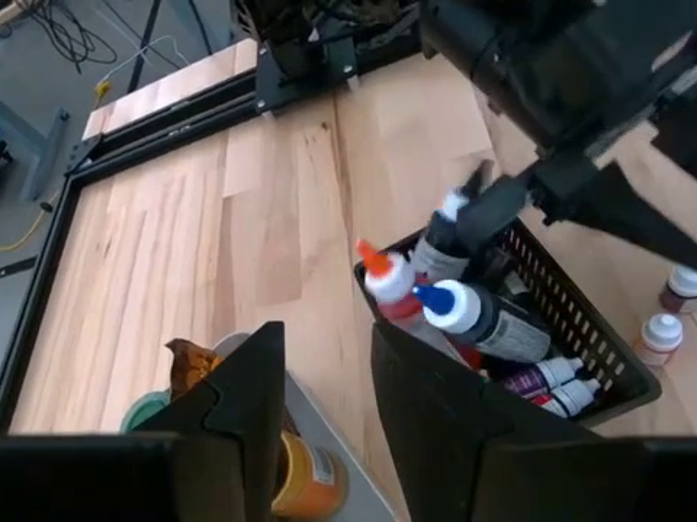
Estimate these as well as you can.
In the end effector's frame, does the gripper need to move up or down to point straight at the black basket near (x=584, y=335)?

Down

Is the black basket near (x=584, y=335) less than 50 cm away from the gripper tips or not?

Yes

